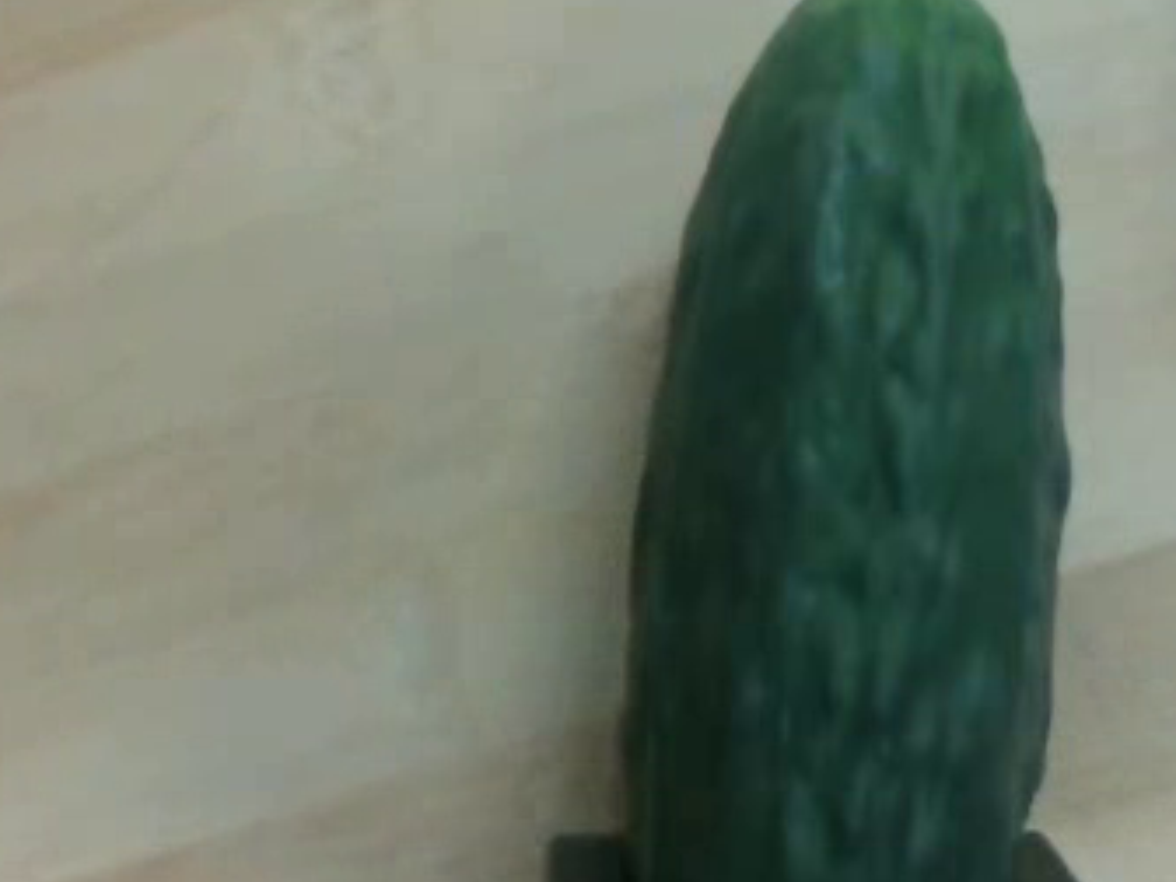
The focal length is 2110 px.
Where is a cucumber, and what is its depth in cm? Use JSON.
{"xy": [855, 635], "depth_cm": 15.3}
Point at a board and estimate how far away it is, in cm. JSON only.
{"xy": [33, 495], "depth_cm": 25.0}
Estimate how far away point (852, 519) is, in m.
0.154
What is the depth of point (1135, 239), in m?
0.233
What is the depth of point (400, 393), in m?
0.244
